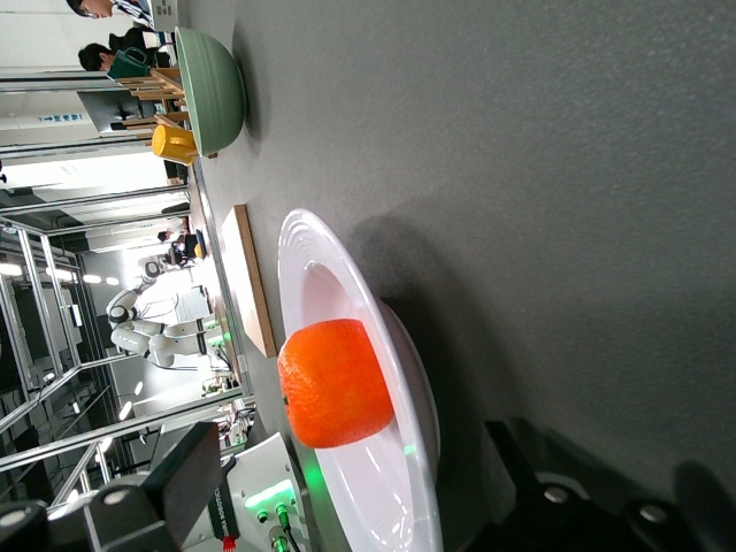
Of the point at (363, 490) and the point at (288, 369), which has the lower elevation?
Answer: The point at (363, 490)
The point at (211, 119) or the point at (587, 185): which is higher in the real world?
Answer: The point at (211, 119)
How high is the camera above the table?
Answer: 9.4 cm
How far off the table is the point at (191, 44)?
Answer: 4.8 cm
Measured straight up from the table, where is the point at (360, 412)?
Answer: 3.1 cm
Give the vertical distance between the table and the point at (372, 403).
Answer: 2.5 cm
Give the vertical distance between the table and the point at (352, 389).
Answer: 3.3 cm
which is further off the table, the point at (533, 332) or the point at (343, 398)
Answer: The point at (343, 398)
